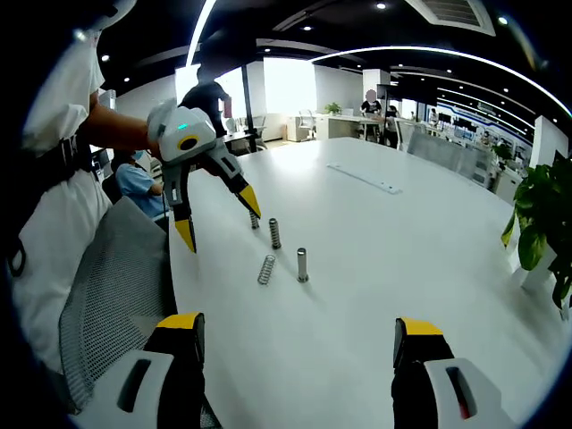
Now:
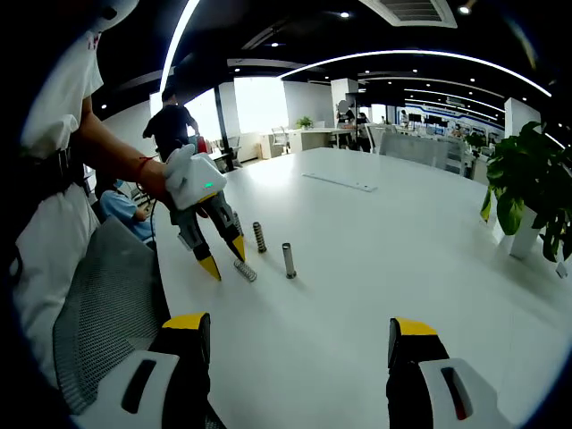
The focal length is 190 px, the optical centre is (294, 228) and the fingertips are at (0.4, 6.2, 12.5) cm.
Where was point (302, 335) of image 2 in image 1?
[306, 342]
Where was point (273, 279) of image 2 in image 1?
[284, 279]
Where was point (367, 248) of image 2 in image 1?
[384, 258]
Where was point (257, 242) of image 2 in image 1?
[272, 238]
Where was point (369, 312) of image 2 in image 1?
[376, 326]
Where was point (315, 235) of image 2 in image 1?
[333, 236]
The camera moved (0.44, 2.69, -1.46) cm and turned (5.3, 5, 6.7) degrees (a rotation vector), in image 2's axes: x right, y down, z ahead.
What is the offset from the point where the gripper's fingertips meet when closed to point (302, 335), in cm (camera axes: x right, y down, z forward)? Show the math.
Match in image 1: (306, 342)
Lens distortion: too large to triangulate
Depth by eye ≈ 19.8 cm
Right of the camera ≈ 1.0 cm
Down from the camera ≈ 12.6 cm
Offset = (right, down, depth) - fingertips = (1.0, 12.6, 19.8) - (0.4, 6.2, 12.5) = (0.6, 6.4, 7.3) cm
If I closed now, would that point be between the fingertips? no
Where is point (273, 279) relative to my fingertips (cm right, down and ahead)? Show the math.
Match in image 1: (284, 279)
Lens distortion: small
Without the rotation = (284, 279) rotated by (-5.3, -5, -6.7) degrees = (274, 301)
Disparity in y = 301 - 279 = 22 px
Pixels from centre = 301 - 228 = 73 px
Depth = (focal length · move down - pixels from centre · move ahead) / disparity = (190 · 2.69 - 73 · (-1.46)) / 22 = (511.1 - (-106.58)) / 22 = 617.68 / 22 = 28.1 cm
Right of the camera ≈ -3.2 cm
Down from the camera ≈ 7.8 cm
Offset = (right, down, depth) - fingertips = (-3.2, 7.8, 28.1) - (0.4, 6.2, 12.5) = (-3.6, 1.6, 15.6) cm
If I closed now, would that point be between the fingertips? no
